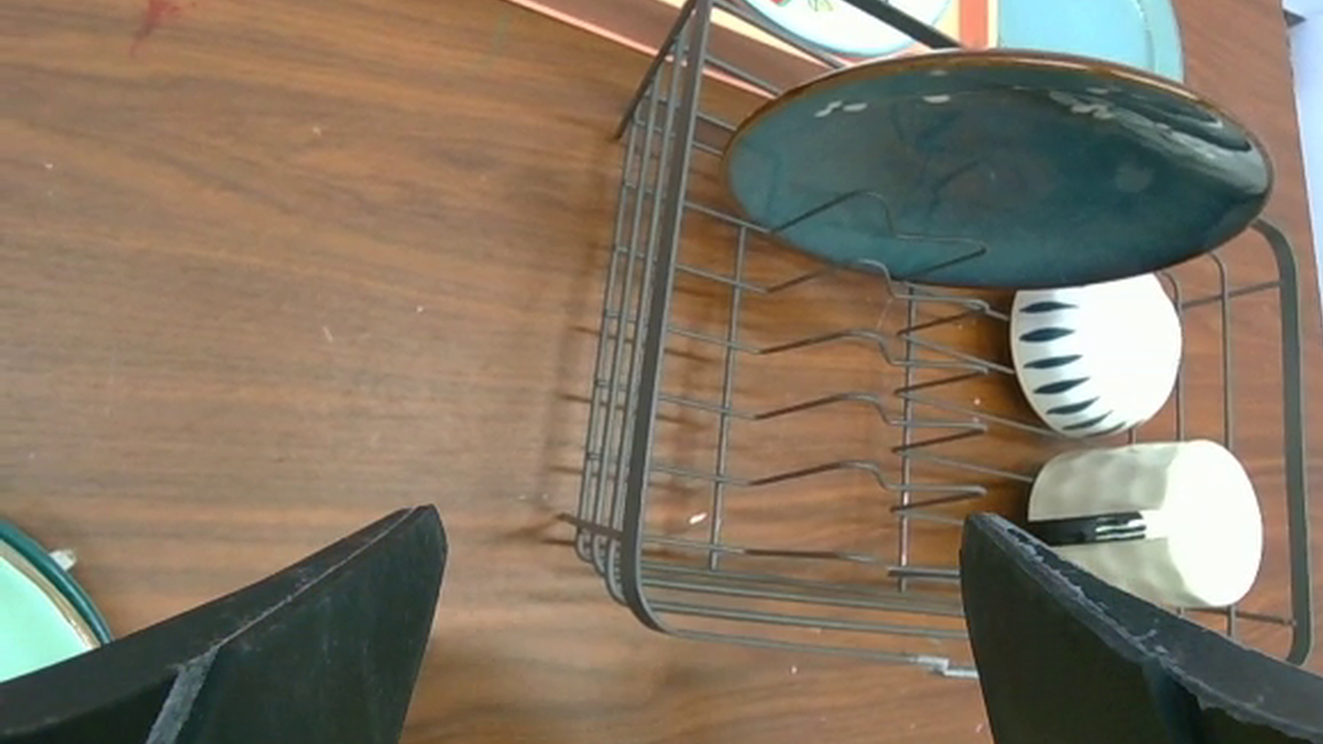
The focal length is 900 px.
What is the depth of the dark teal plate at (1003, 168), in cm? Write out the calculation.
Actual size ≈ 19.8 cm
Opposite edges: (724, 169), (1269, 169)
Apparent size = 1269 − 724 = 545 px
Distance = focal length × actual size ÷ apparent size = 900 × 19.8 ÷ 545 = 32.7 cm
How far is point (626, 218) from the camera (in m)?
0.405
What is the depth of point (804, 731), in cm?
42.0
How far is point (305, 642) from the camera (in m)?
0.101
